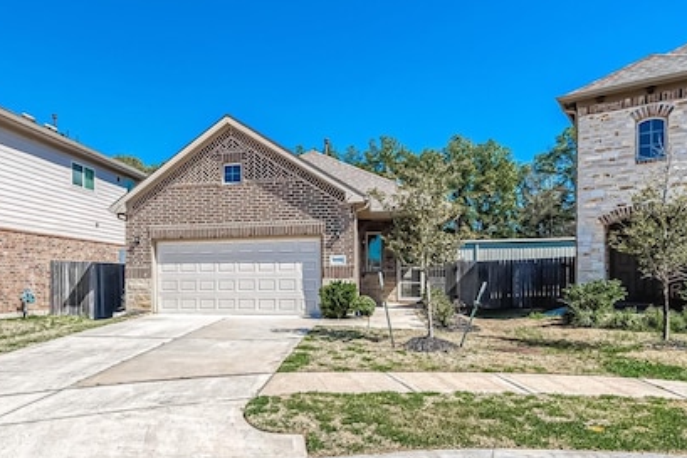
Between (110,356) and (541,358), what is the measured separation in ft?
23.8

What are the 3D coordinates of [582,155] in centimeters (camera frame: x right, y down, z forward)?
(661, -210, 1647)

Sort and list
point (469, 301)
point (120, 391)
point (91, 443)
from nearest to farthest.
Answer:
point (91, 443), point (120, 391), point (469, 301)

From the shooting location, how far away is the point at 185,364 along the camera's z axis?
8386 millimetres

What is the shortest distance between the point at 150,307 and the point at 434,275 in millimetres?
9467

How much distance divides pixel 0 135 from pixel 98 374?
34.0ft

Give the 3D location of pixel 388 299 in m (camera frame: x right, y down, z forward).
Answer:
(1.48, 2.45, 19.52)

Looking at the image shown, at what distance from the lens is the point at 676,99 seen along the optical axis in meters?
15.3

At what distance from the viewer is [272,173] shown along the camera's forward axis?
50.2ft

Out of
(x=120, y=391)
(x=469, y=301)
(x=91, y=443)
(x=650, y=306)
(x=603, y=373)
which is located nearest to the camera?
(x=91, y=443)

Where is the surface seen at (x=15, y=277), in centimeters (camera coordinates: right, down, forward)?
(-967, 145, 1513)

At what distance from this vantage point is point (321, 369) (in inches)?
317

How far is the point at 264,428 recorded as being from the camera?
17.6 ft

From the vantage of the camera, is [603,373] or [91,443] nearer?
[91,443]

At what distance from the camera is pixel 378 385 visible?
23.6 ft

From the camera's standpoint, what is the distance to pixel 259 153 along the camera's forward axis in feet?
50.5

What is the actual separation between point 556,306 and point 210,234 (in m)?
10.8

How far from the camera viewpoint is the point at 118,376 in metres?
7.57

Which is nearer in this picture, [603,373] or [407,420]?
[407,420]

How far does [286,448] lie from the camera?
487cm

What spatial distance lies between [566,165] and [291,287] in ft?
120

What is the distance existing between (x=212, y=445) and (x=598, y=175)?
47.0 ft

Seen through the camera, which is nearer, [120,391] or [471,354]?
[120,391]
